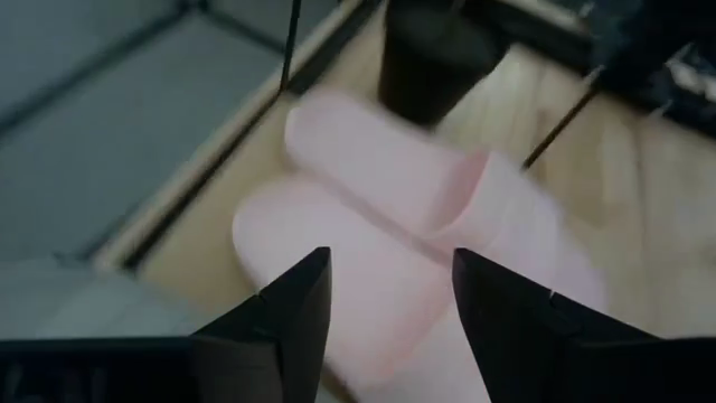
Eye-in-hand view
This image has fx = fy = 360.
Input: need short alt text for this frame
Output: Gripper over footwear on a wooden surface
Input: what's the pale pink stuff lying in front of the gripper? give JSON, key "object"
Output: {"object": "slide sandals"}
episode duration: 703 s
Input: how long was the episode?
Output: The episode lasted 703 s.
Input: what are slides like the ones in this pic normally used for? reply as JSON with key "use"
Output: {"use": "worn on the feet as casual slip-on footwear"}
Input: Who's farther from the camera here, the point at (698, 243) or the pink slides at (425, 224)?
Output: point at (698, 243)
